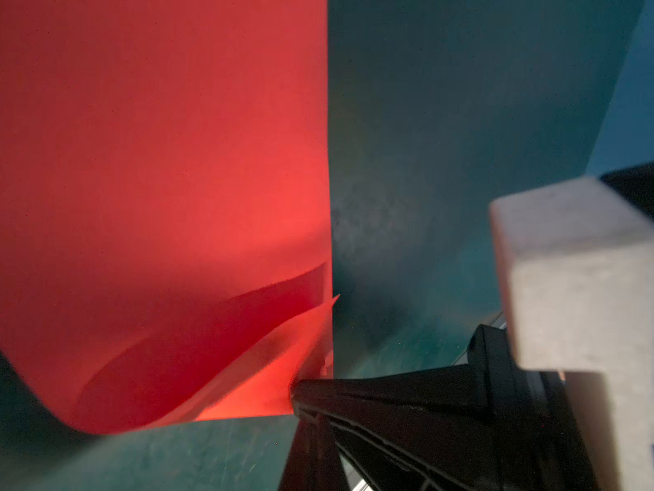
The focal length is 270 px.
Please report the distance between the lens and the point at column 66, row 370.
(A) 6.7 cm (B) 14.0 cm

A

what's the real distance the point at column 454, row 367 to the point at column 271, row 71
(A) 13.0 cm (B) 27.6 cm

A

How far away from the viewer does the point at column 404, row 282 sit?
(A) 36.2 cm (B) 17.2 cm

B

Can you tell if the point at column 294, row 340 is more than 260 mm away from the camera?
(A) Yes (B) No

B

